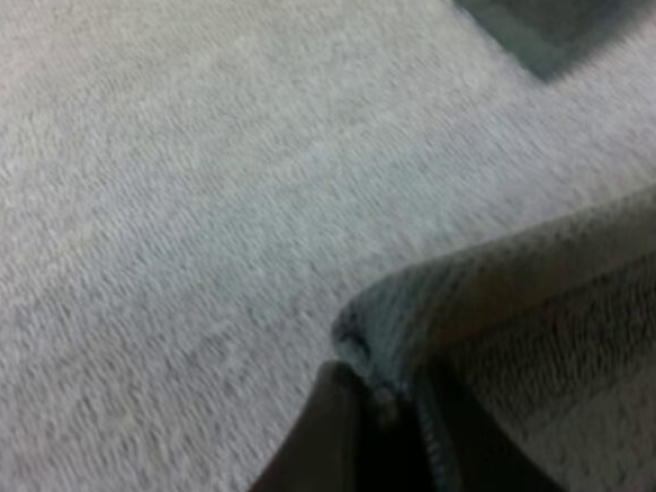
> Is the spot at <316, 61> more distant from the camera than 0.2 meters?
yep
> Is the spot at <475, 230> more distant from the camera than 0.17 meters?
yep
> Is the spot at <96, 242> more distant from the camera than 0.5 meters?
nope
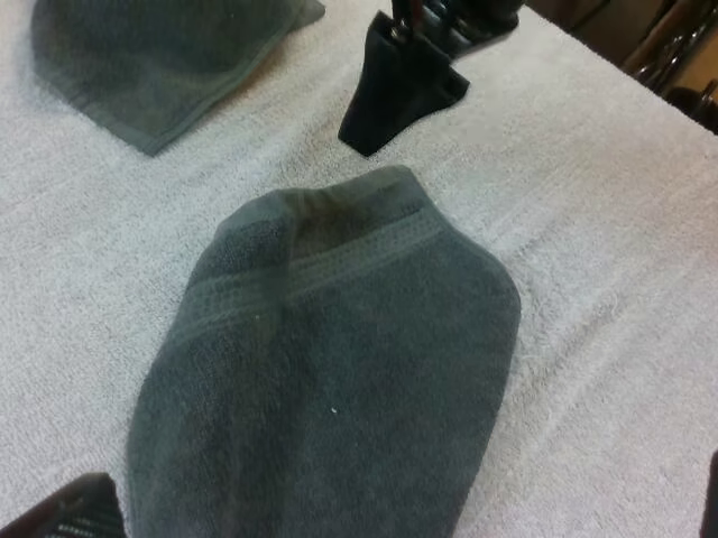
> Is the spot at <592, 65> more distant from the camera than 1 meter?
nope
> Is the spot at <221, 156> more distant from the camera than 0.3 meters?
yep
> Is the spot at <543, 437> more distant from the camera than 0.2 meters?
yep
